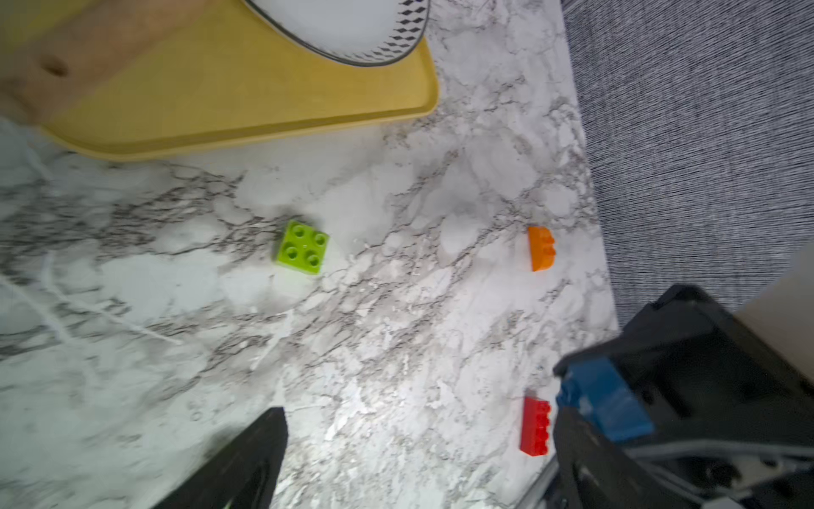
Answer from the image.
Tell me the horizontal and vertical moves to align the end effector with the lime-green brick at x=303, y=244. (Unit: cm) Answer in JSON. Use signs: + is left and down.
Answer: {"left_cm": 8.3, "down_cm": -0.2}
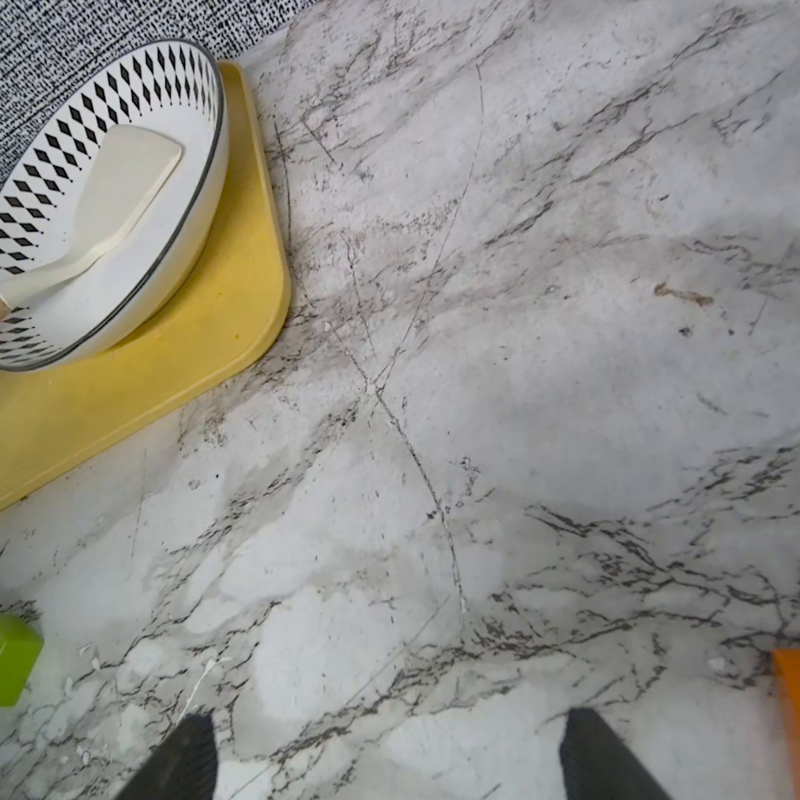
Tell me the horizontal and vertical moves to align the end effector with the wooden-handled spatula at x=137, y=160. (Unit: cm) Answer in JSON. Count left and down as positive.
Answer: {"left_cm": 16.3, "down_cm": -8.9}
